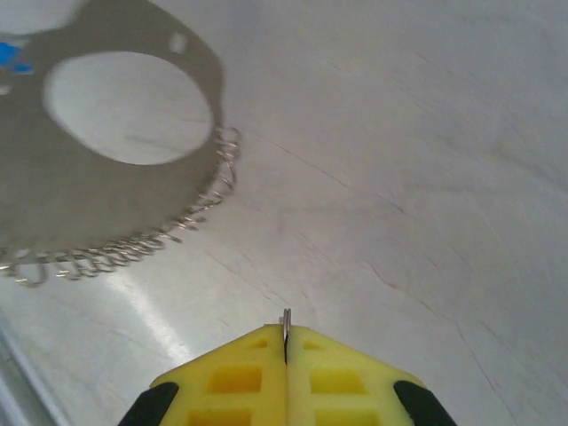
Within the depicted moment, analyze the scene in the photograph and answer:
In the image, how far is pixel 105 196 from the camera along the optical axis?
28.6 cm

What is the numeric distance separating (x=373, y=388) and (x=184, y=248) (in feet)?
0.734

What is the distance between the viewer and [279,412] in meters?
0.055

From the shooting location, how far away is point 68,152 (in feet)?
0.984

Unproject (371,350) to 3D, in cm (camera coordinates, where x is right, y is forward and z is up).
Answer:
(6.1, 23.2, -9.1)

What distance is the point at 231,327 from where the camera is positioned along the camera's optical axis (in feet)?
0.815

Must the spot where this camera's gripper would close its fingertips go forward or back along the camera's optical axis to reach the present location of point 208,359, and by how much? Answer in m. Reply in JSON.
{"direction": "back", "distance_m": 0.021}

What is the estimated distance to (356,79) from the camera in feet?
0.905

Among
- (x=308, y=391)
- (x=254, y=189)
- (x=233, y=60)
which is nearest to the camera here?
(x=308, y=391)

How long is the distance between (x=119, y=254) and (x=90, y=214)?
0.143 feet

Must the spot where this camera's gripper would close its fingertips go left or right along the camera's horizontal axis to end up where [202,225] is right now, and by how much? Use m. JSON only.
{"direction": "left", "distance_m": 0.061}

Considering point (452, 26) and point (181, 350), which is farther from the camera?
point (452, 26)

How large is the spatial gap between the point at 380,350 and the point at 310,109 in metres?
0.184

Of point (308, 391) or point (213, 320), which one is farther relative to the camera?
point (213, 320)

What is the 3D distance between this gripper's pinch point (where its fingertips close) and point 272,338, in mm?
13

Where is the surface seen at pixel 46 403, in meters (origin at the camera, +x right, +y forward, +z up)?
(-0.173, 0.256, -0.140)

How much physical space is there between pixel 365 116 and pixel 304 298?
14.5 cm

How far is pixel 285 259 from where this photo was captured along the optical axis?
0.832 feet

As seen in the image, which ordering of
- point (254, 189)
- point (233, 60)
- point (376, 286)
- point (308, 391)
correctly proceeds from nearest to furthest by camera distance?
point (308, 391) < point (376, 286) < point (254, 189) < point (233, 60)

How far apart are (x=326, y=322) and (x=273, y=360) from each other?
0.583 feet

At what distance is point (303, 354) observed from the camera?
7.4 cm

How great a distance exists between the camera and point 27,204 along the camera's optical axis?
11.53 inches

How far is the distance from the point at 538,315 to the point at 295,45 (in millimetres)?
265

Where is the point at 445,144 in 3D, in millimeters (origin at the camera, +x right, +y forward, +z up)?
(122, 254, 51)

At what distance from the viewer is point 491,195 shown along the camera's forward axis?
9.53 inches

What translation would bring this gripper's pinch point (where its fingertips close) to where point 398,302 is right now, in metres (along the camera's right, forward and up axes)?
(0.079, 0.143, -0.025)

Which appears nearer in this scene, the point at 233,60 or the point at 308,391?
the point at 308,391
